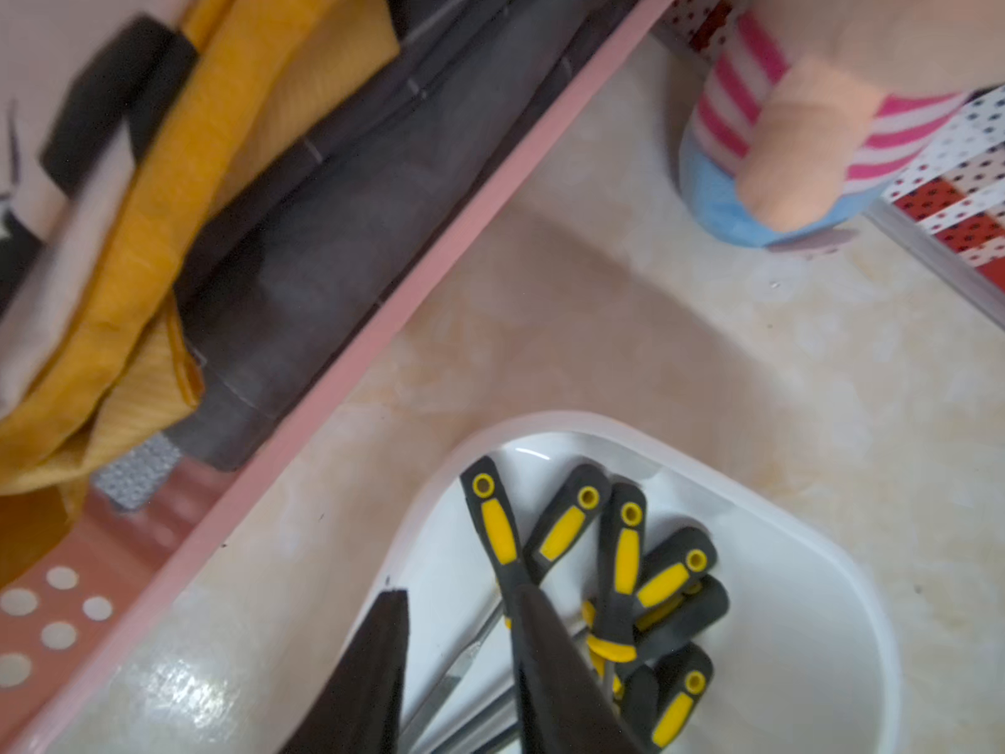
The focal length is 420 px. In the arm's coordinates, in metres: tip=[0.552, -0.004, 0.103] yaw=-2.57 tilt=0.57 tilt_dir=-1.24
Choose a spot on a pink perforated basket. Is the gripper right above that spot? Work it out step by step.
Pink perforated basket: at (370, 339)
Spot straight below the gripper: (427, 517)
Gap right in the image ≈ -0.020 m
Gap up in the image ≈ 0.058 m
Image right, in the arm's axes = (cos(yaw), sin(yaw)) = (cos(-2.57), sin(-2.57)) = (-0.841, -0.541)
Image up, in the arm's axes = (-sin(yaw), cos(yaw)) = (0.541, -0.841)
Move = gap right × image right + gap up × image up = -0.020 × (-0.841, -0.541) + 0.058 × (0.541, -0.841) = (0.048, -0.038) m
New position = tip + move = (0.552, -0.004) + (0.048, -0.038) = (0.600, -0.042) m
Length of the move = √(0.048² + (-0.038)²) = 0.061 m
Lined up (within 0.02 m)? 0.061 ≥ 0.02, so no
